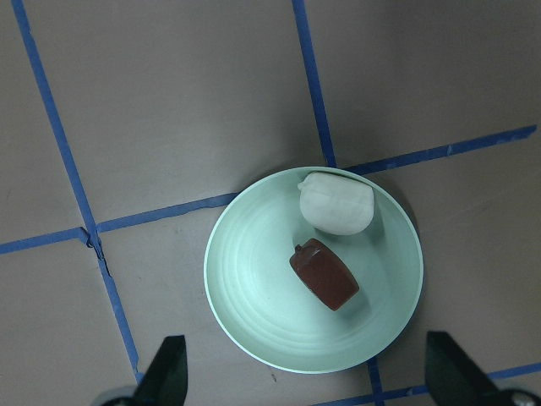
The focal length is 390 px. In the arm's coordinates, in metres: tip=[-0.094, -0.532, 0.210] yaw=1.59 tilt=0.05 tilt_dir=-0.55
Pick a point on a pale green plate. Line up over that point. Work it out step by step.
Pale green plate: pixel (275, 319)
Going straight down, the gripper lands at: (293, 230)
Offset right in the picture: about -0.019 m
Offset up in the picture: about -0.090 m
Picture right, in the arm's axes = (cos(yaw), sin(yaw)) = (cos(1.59), sin(1.59)) = (-0.019, 1.000)
Picture up, in the arm's axes = (-sin(yaw), cos(yaw)) = (-1.000, -0.019)
Move = offset right * picture right + offset up * picture up = -0.019 * (-0.019, 1.000) + (-0.090) * (-1.000, -0.019) = (0.090, -0.017) m
New position = tip + move = (-0.094, -0.532) + (0.090, -0.017) = (-0.004, -0.549) m
Length of the move = sqrt(0.090^2 + (-0.017)^2) = 0.092 m
Lined up before the move (within 0.02 m)? 0.092 >= 0.02, so no
